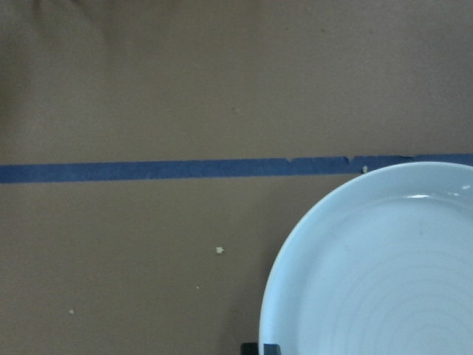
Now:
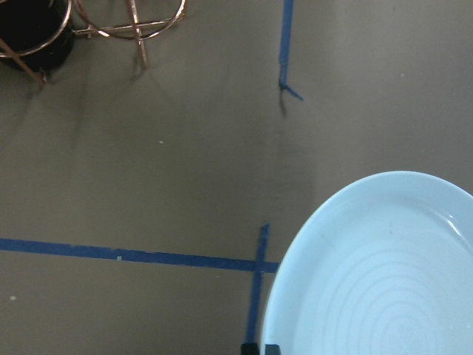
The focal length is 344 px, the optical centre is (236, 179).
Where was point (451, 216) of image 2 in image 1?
out of view
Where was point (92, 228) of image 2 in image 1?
[309, 131]
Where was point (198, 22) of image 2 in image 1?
out of view
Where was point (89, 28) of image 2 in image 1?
out of view
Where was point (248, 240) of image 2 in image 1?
out of view
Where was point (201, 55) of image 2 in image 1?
out of view
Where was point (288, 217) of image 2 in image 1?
out of view
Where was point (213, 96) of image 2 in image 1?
out of view
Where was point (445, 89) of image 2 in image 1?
out of view
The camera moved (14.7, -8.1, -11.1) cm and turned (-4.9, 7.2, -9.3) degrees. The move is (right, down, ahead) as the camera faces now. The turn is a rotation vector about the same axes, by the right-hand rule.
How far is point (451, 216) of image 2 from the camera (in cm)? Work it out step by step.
Same point in image 1: out of view, so can't triangulate
Depth by eye ≈ 20.9 cm
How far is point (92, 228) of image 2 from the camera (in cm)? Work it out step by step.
Same point in image 1: (309, 131)
Lens distortion: small
With the camera's turn undone = (309, 131) rotated by (4.9, -7.2, 9.3) degrees = (275, 111)
Disparity in x = 275 - 92 = 183 px
Pixels from centre = 275 - 236 = 39 px
Depth = (focal length × move right - pixels from centre × move ahead) / disparity = (344 × 14.7 - 39 × (-11.1)) / 183 = (5056.8 - (-432.9)) / 183 = 5489.7 / 183 = 30.0 cm
